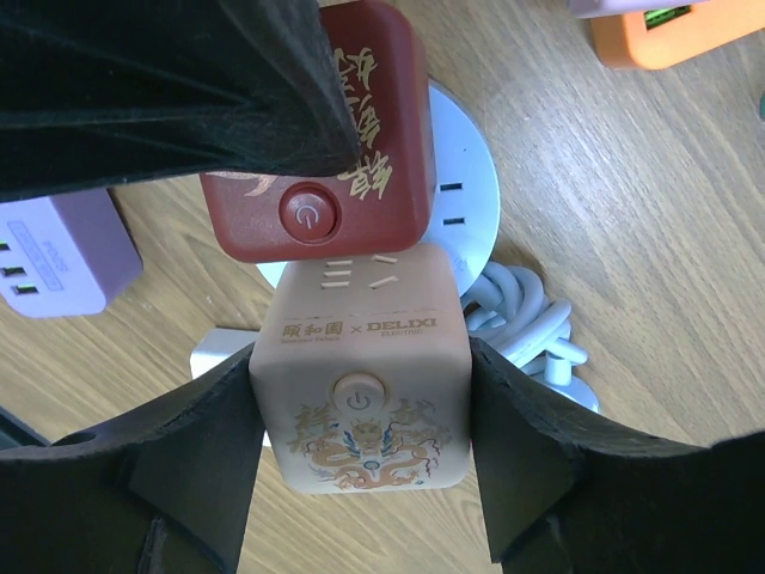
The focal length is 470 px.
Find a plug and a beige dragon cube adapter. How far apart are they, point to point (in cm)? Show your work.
Plug: pixel (69, 257), depth ≈ 19.2 cm
Beige dragon cube adapter: pixel (360, 364), depth ≈ 11.2 cm
Offset across the image ≈ 12.8 cm
Depth offset = 19.2 − 11.2 = 8.0 cm
Distance = √(offset across the image² + depth offset²) = √(12.8² + 8.0²) = 15.1 cm
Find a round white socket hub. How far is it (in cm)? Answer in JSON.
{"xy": [463, 226], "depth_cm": 17.2}
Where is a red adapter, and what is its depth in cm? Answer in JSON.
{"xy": [371, 208], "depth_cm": 11.3}
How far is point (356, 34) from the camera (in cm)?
9.7
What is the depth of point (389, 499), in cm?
28.8
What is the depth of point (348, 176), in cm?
11.0
